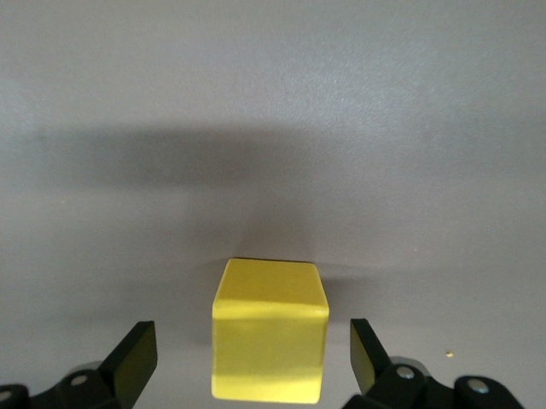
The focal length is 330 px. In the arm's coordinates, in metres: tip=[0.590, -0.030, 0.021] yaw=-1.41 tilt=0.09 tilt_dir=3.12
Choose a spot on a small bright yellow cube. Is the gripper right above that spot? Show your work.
Small bright yellow cube: pixel (270, 307)
Spot straight below the gripper: (253, 325)
Gap right in the picture ≈ 0.008 m
Gap up in the picture ≈ 0.020 m
Picture right, in the arm's axes = (cos(yaw), sin(yaw)) = (cos(-1.41), sin(-1.41)) = (0.160, -0.987)
Picture up, in the arm's axes = (-sin(yaw), cos(yaw)) = (0.987, 0.160)
Move = gap right * picture right + gap up * picture up = 0.008 * (0.160, -0.987) + 0.020 * (0.987, 0.160) = (0.021, -0.005) m
Goal = tip + move = (0.590, -0.030) + (0.021, -0.005) = (0.611, -0.035) m
Length of the move = sqrt(0.021^2 + (-0.005)^2) = 0.022 m
Lined up (within 0.02 m)? 0.022 >= 0.02, so no
